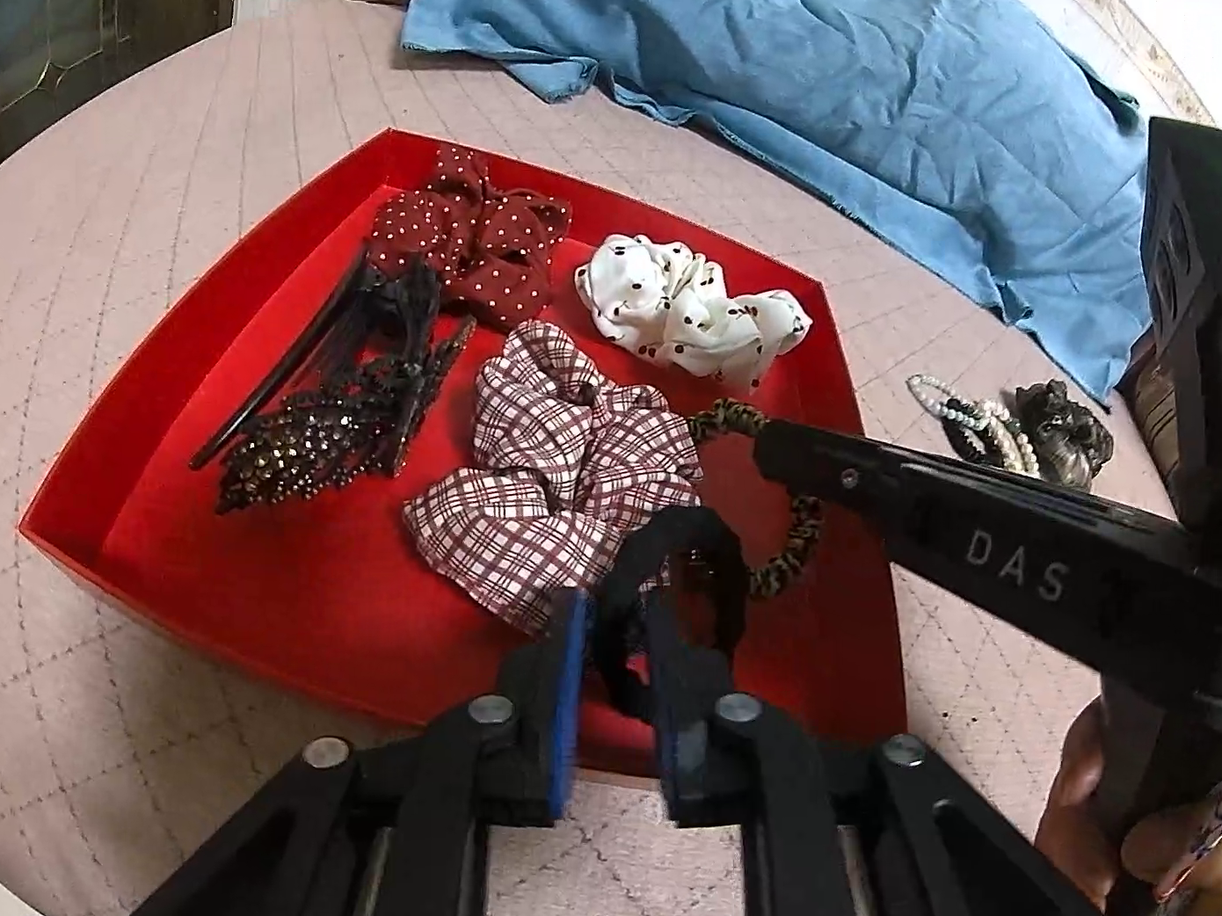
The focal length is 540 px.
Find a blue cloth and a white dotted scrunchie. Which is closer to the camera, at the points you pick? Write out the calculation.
Blue cloth: pixel (798, 52), depth: about 37.7 cm
White dotted scrunchie: pixel (693, 307), depth: about 18.8 cm
Comparison: 18.8 < 37.7
Closer to the camera: white dotted scrunchie
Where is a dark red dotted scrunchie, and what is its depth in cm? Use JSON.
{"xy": [473, 245], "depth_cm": 18.7}
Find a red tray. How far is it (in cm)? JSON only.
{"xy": [183, 368], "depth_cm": 12.6}
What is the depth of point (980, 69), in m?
0.346
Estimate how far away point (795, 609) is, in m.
0.171
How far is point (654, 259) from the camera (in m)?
0.216
